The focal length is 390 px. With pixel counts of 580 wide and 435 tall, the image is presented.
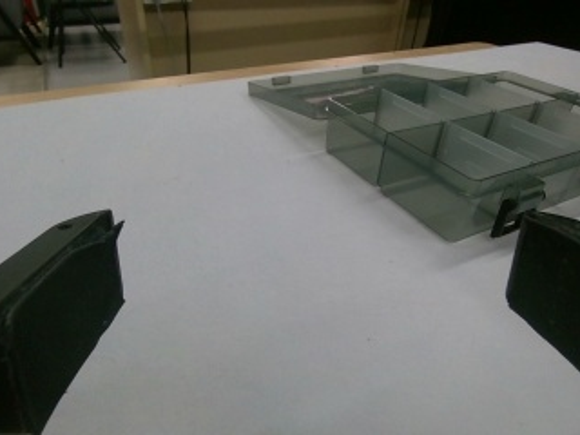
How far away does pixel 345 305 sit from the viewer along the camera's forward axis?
184 mm

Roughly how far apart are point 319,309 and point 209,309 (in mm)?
50

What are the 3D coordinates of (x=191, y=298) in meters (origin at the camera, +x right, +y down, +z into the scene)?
(-0.046, 0.038, 0.182)

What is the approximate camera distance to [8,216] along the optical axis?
22.3 cm

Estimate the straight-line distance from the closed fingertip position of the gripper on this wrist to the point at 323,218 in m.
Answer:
0.13

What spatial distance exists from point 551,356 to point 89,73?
2.84 m

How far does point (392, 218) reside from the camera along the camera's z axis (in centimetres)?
24.2

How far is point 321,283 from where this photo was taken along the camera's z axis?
195 millimetres

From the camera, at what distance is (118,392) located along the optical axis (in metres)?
0.14

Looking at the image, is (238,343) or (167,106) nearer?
(238,343)

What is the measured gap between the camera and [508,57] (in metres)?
0.58

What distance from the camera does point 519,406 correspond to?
0.15 metres

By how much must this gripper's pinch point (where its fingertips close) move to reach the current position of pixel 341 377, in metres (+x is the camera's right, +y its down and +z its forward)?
(0.015, 0.061, 0.042)

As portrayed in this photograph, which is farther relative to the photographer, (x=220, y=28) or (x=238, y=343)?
(x=220, y=28)

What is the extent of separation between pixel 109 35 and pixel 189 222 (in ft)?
10.05

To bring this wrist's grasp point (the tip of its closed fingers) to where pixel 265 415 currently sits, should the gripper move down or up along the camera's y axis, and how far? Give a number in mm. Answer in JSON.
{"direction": "down", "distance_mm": 69}

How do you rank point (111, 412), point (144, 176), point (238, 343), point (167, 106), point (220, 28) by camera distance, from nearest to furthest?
point (111, 412) < point (238, 343) < point (144, 176) < point (167, 106) < point (220, 28)

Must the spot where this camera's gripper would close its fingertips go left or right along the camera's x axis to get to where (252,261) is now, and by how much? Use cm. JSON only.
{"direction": "left", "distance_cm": 2.4}

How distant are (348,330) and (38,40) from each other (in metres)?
3.49

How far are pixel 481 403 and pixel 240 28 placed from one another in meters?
1.54

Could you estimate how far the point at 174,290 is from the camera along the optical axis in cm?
18.6

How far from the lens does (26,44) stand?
2.57 m

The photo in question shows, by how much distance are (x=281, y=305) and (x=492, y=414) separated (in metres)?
0.09

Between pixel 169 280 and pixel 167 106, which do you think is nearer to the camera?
pixel 169 280

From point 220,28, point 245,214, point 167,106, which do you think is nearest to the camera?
point 245,214

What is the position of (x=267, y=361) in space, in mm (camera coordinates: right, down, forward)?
(-9, 58, 158)

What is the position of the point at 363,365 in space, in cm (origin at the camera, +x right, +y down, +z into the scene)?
(2.9, 5.9, 15.9)
